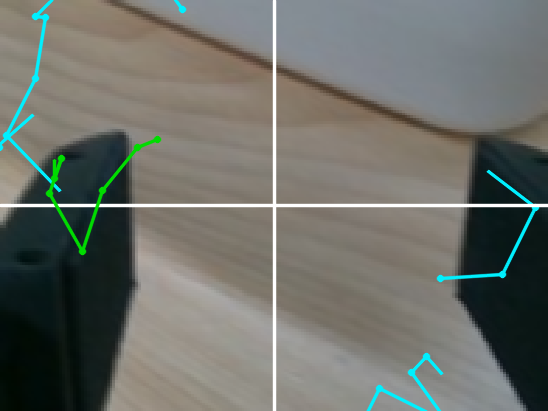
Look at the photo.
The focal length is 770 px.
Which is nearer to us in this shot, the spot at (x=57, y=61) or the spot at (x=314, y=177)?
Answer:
The spot at (x=314, y=177).
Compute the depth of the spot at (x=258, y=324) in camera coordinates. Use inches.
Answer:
Approx. 9.1 inches.
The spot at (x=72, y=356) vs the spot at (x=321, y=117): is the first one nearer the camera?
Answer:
Yep.
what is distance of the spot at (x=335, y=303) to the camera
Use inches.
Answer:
Approx. 9.2 inches.
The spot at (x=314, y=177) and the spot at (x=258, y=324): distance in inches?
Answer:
Approx. 2.1 inches.
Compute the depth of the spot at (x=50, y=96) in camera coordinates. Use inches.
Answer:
Approx. 11.2 inches.
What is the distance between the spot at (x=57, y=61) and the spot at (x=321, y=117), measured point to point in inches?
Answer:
Approx. 4.2 inches.
